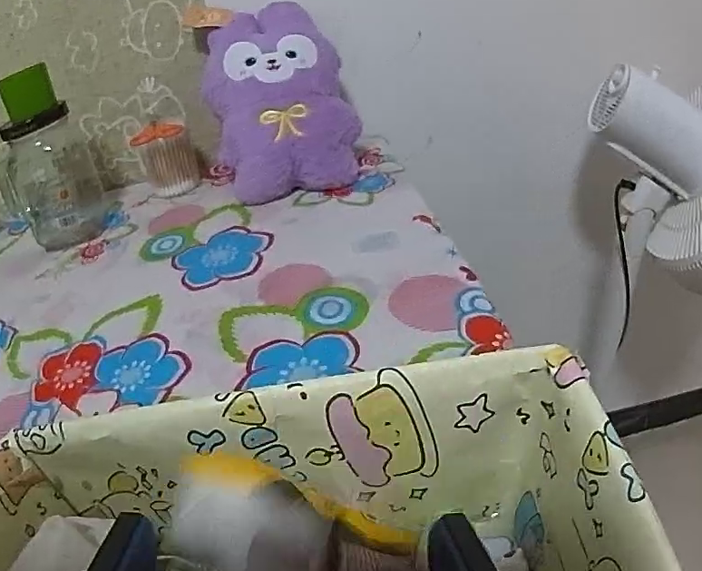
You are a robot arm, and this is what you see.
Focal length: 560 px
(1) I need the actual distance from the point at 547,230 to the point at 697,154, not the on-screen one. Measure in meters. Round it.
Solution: 0.28m
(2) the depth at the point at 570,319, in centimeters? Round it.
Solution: Its depth is about 87cm.
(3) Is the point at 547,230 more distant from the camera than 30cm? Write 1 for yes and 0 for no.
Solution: 1
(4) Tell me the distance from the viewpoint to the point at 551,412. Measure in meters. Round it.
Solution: The depth is 0.17m.
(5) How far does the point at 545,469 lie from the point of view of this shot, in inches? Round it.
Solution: 7in.
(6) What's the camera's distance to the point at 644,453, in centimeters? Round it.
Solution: Around 107cm.
